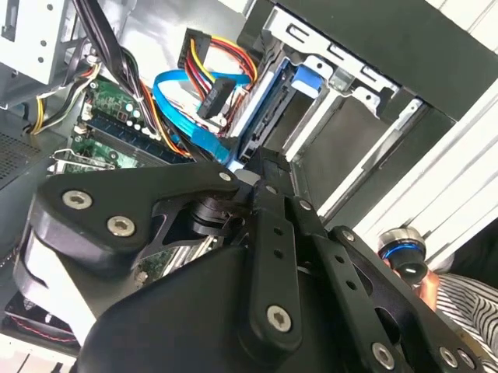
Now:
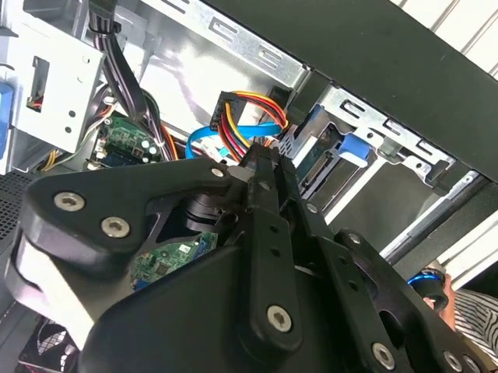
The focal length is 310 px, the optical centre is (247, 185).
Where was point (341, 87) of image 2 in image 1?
[284, 10]
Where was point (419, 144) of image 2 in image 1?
[362, 71]
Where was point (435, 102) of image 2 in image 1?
[371, 24]
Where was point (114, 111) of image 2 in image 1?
[100, 75]
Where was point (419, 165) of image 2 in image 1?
[368, 97]
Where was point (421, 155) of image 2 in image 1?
[365, 81]
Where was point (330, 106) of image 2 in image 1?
[277, 32]
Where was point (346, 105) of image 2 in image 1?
[291, 29]
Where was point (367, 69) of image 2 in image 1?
out of view
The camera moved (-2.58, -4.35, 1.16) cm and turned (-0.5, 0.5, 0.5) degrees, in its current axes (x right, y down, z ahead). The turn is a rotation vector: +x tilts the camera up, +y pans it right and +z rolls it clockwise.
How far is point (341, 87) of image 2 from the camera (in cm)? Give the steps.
Same point in image 1: (284, 10)
Lens distortion: small
Corrected for the turn = (284, 10) rotated by (0.5, -0.5, -0.5) degrees = (280, 6)
Parallax in y = 6 − 87 = -81 px
Pixels from centre = 6 − 185 = -179 px
Depth = (focal length × move down − pixels from centre × move ahead) / parallax = (310 × (-4.35) − (-179) × 1.16) / (-81) = (-1348.5 − (-207.64)) / (-81) = -1140.86 / (-81) = 14.1 cm
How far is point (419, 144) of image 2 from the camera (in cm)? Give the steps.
Same point in image 1: (362, 71)
Lens distortion: small
Corrected for the turn = (362, 71) rotated by (0.5, -0.5, -0.5) degrees = (358, 67)
Parallax in y = 67 − 144 = -77 px
Pixels from centre = 67 − 185 = -118 px
Depth = (focal length × move down − pixels from centre × move ahead) / parallax = (310 × (-4.35) − (-118) × 1.16) / (-77) = (-1348.5 − (-136.88)) / (-77) = -1211.62 / (-77) = 15.7 cm
